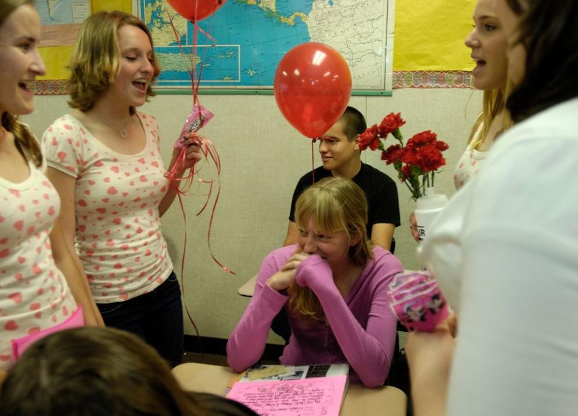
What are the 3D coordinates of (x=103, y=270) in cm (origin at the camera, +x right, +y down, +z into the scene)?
(-67, 22, 183)

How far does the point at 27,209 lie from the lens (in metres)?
1.31

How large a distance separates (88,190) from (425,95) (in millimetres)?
1887

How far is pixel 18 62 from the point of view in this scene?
139 cm

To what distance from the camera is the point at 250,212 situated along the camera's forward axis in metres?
3.24

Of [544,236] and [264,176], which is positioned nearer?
[544,236]

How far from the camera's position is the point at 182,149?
2.15m

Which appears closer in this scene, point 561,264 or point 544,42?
point 561,264

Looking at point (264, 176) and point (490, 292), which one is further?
point (264, 176)

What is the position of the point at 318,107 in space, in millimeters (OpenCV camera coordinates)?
(124, -428, 2158)

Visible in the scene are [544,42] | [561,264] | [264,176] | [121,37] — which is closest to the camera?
[561,264]

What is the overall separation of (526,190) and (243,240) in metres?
2.92

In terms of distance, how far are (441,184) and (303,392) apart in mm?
1869

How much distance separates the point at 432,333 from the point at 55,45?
3.40 m

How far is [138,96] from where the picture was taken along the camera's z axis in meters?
1.96

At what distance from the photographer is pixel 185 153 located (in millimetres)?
2141

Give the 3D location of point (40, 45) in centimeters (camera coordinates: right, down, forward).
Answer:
(-166, -108, 338)

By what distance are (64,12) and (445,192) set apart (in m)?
2.66

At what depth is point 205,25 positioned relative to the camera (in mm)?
3029

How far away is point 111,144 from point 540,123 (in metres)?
1.67

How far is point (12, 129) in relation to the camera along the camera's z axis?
4.81 ft

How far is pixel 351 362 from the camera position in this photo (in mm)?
1469

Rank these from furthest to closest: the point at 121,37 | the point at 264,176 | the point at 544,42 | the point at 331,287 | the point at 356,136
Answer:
the point at 264,176 > the point at 356,136 > the point at 121,37 > the point at 331,287 > the point at 544,42
